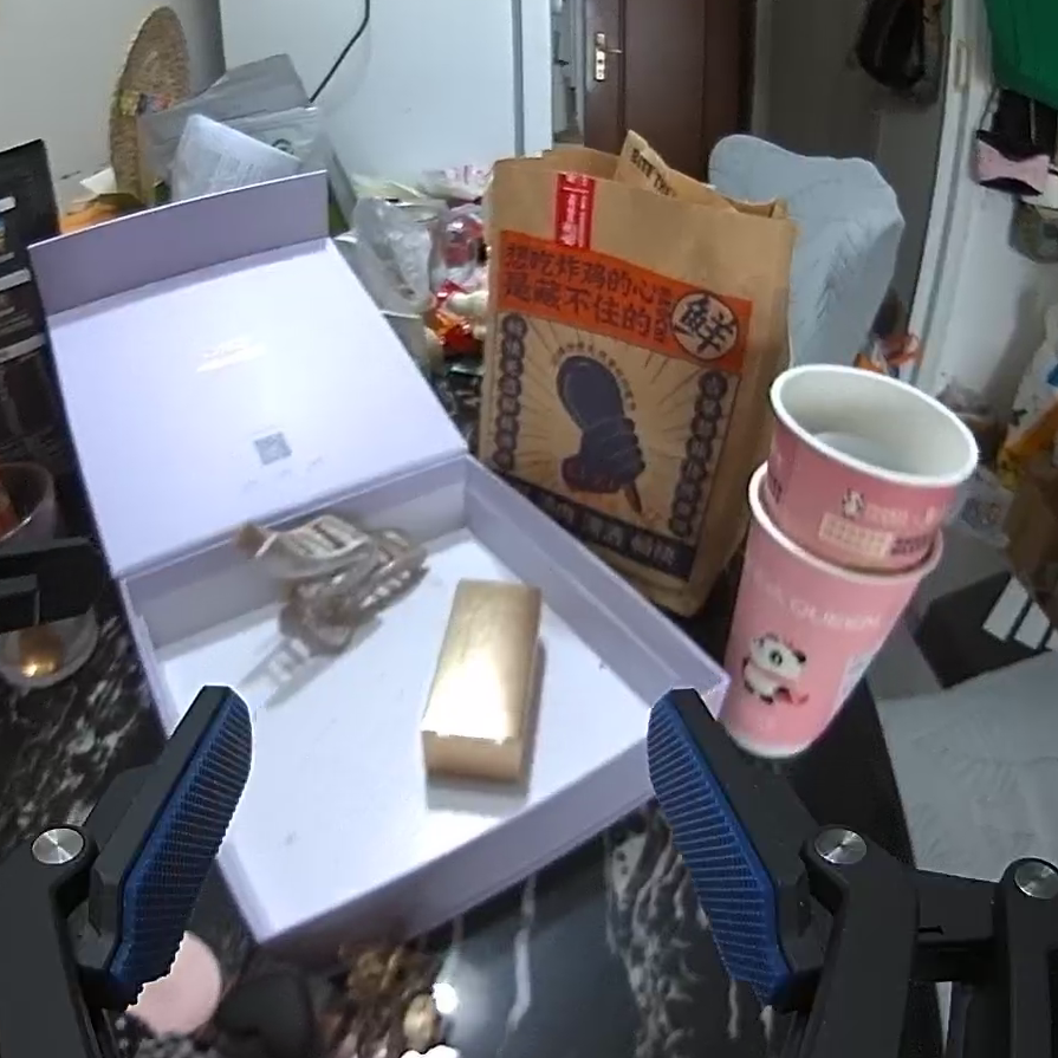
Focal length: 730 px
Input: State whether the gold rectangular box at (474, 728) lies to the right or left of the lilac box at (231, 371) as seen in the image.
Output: Right
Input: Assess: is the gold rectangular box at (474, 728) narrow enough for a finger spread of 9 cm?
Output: Yes
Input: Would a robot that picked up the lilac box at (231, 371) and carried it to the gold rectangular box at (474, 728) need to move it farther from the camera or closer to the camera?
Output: Closer
